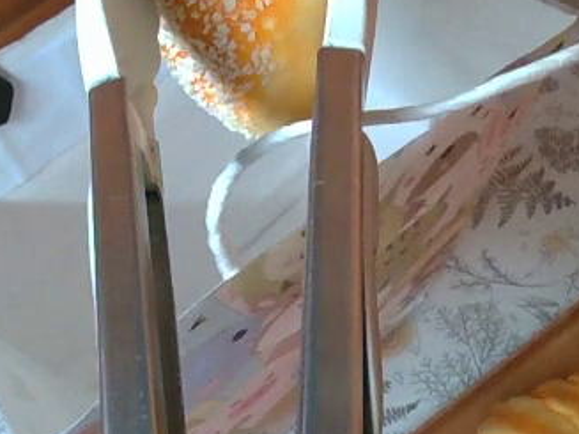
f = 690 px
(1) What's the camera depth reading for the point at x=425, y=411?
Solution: 428 mm
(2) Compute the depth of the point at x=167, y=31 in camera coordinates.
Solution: 155 mm
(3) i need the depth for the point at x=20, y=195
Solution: 257 mm
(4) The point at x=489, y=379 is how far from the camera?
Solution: 426 mm
